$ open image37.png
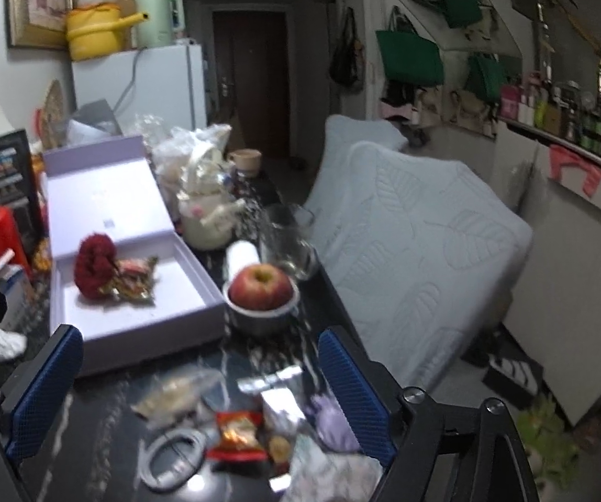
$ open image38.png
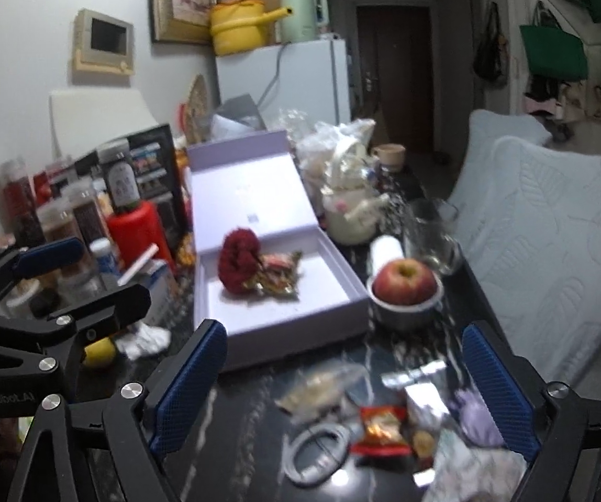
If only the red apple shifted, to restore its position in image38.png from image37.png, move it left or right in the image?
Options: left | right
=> right
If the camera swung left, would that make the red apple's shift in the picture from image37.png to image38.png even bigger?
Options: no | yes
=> yes
